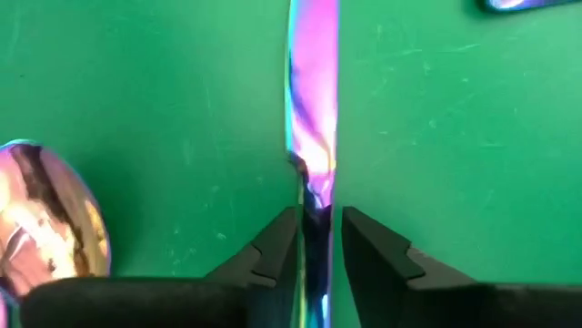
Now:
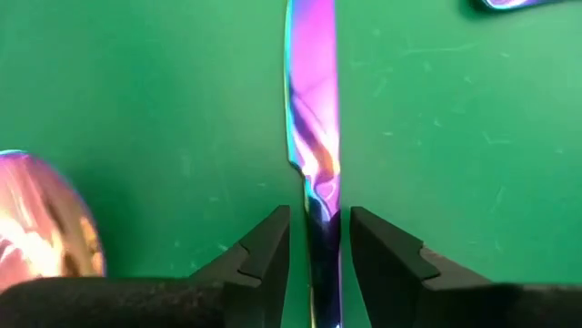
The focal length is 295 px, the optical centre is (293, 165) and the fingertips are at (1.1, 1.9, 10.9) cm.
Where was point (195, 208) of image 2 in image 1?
[194, 196]
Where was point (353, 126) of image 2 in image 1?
[350, 125]
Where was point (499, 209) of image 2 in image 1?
[488, 209]
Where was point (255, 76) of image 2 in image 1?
[257, 72]
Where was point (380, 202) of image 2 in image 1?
[372, 199]
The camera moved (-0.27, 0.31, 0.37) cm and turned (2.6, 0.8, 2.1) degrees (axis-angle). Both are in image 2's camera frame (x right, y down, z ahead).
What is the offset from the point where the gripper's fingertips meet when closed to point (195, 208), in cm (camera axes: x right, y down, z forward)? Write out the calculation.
Match in image 1: (194, 196)
Lens distortion: small
Corrected for the turn = (194, 196) rotated by (-2.6, -0.8, -2.1) degrees = (190, 214)
Parallax in y = 214 - 208 = 6 px, too small to triangulate
Estimated depth: about 10.1 cm
Right of the camera = (x - centre x) * depth / focal length = (195 - 293) * 10.1 / 295 = -3.4 cm
Down from the camera = (y - centre y) * depth / focal length = (208 - 165) * 10.1 / 295 = 1.5 cm
From the fingertips = (right, down, depth) - fingertips = (-3.4, 1.5, 10.1) - (1.1, 1.9, 10.9) = (-4.5, -0.4, -0.8) cm
If I closed now, would that point be between the fingertips? maybe
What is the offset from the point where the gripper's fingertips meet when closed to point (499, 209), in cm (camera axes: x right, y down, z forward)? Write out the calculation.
Match in image 1: (488, 209)
Lens distortion: small
Corrected for the turn = (488, 209) rotated by (-2.6, -0.8, -2.1) degrees = (485, 215)
Parallax in x = 485 - 499 = -14 px
Pixels from centre = 485 - 293 = 192 px
Depth = (focal length * move right - pixels from centre * move ahead) / parallax = (295 * (-0.27) - 192 * 0.37) / (-14) = (-79.65 - 71.04) / (-14) = -150.69 / (-14) = 10.8 cm
Right of the camera: about 7.7 cm
Down from the camera: about 1.6 cm
From the fingertips = (right, down, depth) - fingertips = (7.7, 1.6, 10.8) - (1.1, 1.9, 10.9) = (6.6, -0.3, -0.1) cm
If I closed now, would that point be between the fingertips? no
